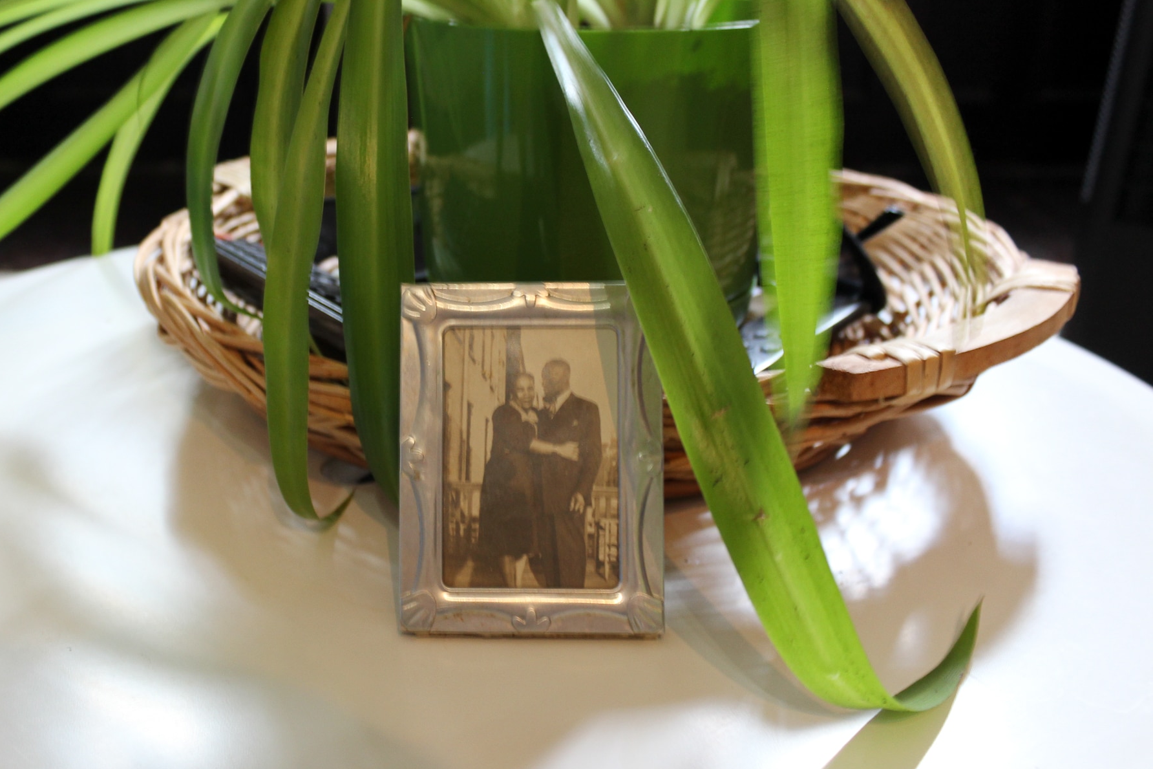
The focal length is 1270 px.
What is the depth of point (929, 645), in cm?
42.5
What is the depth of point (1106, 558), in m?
0.47
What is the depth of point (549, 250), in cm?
50.2
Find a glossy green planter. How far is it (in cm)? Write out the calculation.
Position in the image: (537, 158)
Opposite edges: (421, 158), (751, 142)
Size in the image = sqrt((751 - 421)^2 + (158 - 142)^2) = 330 px
True size: about 12.9 cm
Depth = focal length * true size / size in the image = 1270 * 12.9 / 330 = 49.6 cm
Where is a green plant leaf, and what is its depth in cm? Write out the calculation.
Position in the image: (719, 399)
Opposite edges: (539, 2), (865, 703)
Size in the image = sqrt((865 - 539)^2 + (703 - 2)^2) = 773 px
True size: about 22.4 cm
Depth = focal length * true size / size in the image = 1270 * 22.4 / 773 = 36.8 cm
